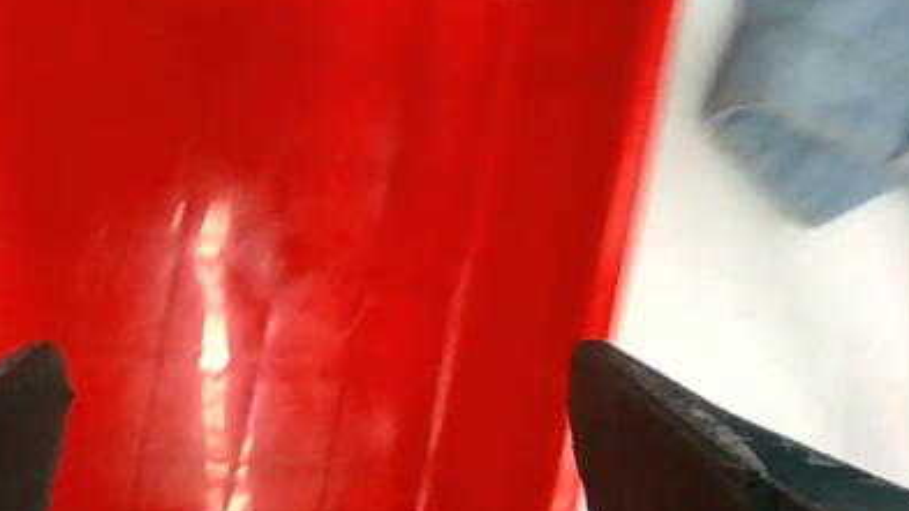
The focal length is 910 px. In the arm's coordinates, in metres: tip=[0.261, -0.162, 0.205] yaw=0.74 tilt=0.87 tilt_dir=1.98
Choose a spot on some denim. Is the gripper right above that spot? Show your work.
Denim: pixel (891, 56)
Going straight down, the gripper lands at: (129, 265)
Error right in the picture ≈ 0.339 m
Error up in the picture ≈ 0.085 m
Picture right, in the arm's axes = (cos(yaw), sin(yaw)) = (cos(0.74), sin(0.74)) = (0.738, 0.674)
Picture up, in the arm's axes = (-sin(yaw), cos(yaw)) = (-0.674, 0.738)
Move = error right × picture right + error up × picture up = 0.339 × (0.738, 0.674) + 0.085 × (-0.674, 0.738) = (0.193, 0.291) m
New position = tip + move = (0.261, -0.162) + (0.193, 0.291) = (0.454, 0.129) m
Length of the move = √(0.193² + 0.291²) = 0.349 m
Lined up (within 0.02 m)? 0.349 ≥ 0.02, so no
